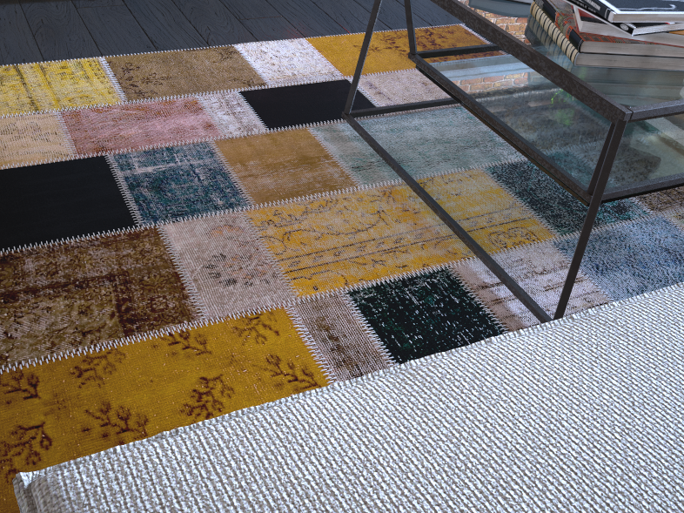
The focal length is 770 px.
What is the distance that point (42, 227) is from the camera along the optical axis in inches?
57.2

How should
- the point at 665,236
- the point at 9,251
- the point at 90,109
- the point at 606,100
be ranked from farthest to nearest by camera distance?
the point at 90,109 → the point at 665,236 → the point at 9,251 → the point at 606,100

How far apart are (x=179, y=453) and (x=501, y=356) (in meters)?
0.33

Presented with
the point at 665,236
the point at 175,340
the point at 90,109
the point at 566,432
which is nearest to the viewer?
the point at 566,432

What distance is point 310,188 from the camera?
165 cm

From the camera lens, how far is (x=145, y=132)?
1.78 meters

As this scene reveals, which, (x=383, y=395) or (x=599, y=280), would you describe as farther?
(x=599, y=280)

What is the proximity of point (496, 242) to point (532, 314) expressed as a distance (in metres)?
0.22

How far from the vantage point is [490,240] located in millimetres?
1548

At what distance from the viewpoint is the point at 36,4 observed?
93.5 inches

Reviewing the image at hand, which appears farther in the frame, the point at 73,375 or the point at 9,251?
the point at 9,251

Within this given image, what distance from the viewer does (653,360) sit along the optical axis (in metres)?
0.76

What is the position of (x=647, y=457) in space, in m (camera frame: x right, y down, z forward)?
(0.25, 0.17, 0.63)

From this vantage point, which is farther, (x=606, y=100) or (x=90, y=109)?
(x=90, y=109)

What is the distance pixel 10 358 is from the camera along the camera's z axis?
1.18m

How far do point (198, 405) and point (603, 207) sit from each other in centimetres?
102

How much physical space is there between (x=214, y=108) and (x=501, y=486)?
1.48 meters

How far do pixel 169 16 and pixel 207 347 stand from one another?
149 centimetres

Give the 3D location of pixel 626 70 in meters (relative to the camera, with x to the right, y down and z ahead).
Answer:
(0.47, -0.30, 1.27)

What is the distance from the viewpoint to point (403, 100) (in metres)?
2.04

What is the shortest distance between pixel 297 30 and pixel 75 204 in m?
1.12

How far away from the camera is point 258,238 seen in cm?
149

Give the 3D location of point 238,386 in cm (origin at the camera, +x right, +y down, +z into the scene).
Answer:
(-16, 20, 117)
